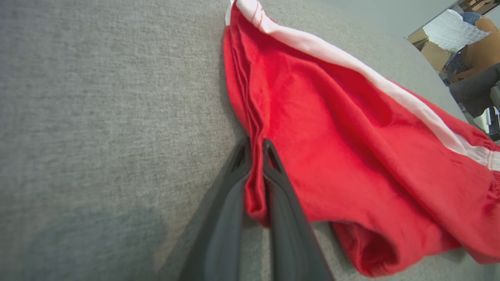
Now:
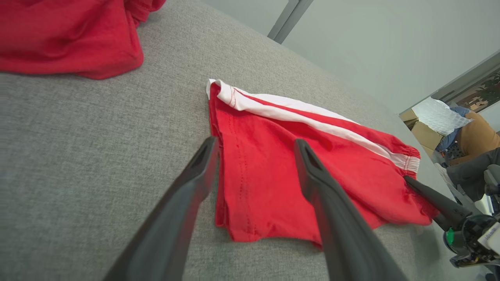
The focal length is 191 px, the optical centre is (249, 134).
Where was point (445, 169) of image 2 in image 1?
[448, 88]
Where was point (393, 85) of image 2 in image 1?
[406, 0]
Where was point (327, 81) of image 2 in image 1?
[338, 37]
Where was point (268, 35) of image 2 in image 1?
out of view
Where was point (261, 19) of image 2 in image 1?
out of view
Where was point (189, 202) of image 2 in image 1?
on the gripper
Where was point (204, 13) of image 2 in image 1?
out of view
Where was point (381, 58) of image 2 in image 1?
out of view
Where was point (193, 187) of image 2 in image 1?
on the gripper
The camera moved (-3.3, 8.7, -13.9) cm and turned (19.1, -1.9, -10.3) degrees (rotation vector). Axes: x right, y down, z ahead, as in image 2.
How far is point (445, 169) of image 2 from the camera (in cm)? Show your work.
Same point in image 1: (448, 88)
Lens distortion: too large to triangulate
Estimated depth ~ 135.2 cm
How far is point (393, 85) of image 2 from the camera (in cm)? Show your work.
Same point in image 1: (406, 0)
Lens distortion: too large to triangulate
Estimated depth ~ 83.2 cm
